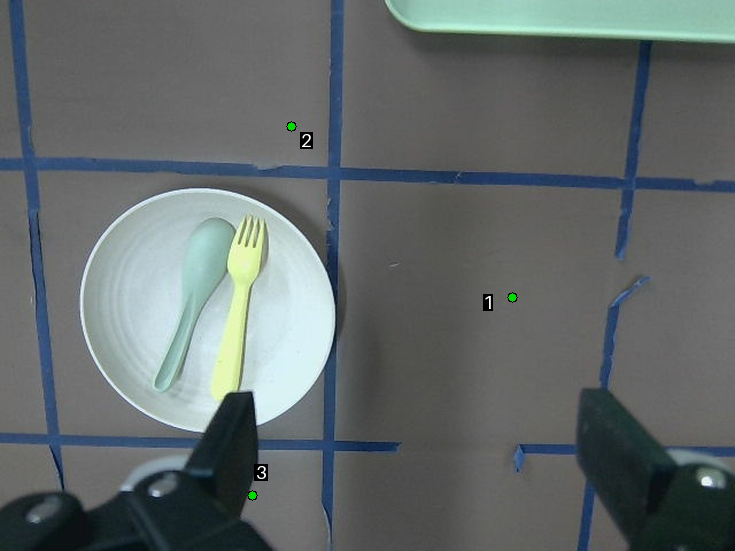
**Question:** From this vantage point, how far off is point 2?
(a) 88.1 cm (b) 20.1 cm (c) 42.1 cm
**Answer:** c

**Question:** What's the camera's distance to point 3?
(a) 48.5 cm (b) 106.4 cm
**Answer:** a

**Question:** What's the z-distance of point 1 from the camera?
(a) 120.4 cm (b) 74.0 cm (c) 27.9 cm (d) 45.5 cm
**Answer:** d

